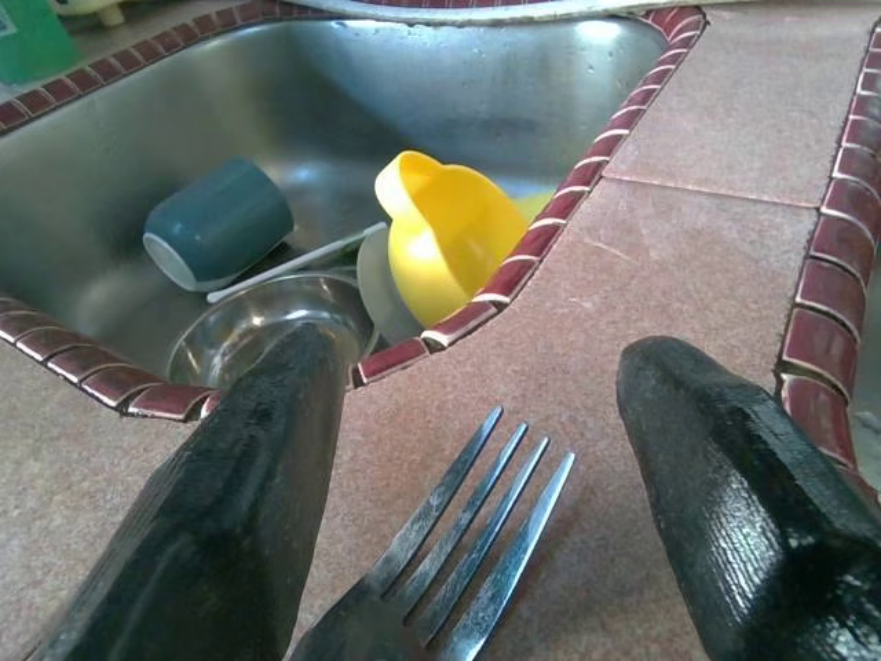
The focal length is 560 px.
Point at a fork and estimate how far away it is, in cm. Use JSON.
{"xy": [474, 562], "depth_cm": 9.7}
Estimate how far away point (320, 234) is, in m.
0.477
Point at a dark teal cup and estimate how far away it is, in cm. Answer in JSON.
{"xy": [218, 221], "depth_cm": 41.6}
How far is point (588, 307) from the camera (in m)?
0.139
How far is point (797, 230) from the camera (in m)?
0.145
